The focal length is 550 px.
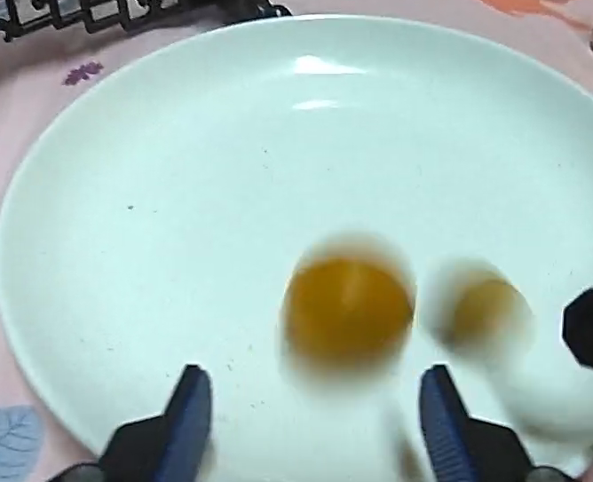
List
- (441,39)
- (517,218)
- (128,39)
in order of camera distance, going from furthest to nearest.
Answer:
(128,39)
(441,39)
(517,218)

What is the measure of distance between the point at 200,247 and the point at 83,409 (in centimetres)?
8.7

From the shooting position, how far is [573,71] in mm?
301

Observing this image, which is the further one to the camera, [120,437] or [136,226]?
[136,226]

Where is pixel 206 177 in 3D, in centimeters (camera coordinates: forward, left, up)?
(22.9, 3.8, 2.7)

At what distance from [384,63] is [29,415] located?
229 mm

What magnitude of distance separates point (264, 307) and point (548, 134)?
154 mm

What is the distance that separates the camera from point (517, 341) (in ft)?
0.552

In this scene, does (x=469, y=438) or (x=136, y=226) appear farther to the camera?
(x=136, y=226)

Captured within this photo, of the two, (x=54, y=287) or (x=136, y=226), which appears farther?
(x=136, y=226)

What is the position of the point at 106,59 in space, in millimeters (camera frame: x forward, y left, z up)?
(317, 120, 114)

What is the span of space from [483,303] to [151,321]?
4.30 inches

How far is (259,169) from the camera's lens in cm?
23.2

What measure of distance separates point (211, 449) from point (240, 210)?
0.331ft

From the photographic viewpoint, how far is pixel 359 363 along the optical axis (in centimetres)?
16.1

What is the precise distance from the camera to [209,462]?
0.441ft

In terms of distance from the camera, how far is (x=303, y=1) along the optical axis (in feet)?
1.205

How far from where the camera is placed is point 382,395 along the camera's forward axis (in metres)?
0.158

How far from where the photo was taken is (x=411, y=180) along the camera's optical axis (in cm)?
22.4

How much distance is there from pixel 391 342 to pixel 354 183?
86 mm

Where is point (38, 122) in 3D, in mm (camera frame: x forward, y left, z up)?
(274, 143, 65)

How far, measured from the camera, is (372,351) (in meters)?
0.157

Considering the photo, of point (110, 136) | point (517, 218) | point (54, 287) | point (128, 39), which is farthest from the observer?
point (128, 39)
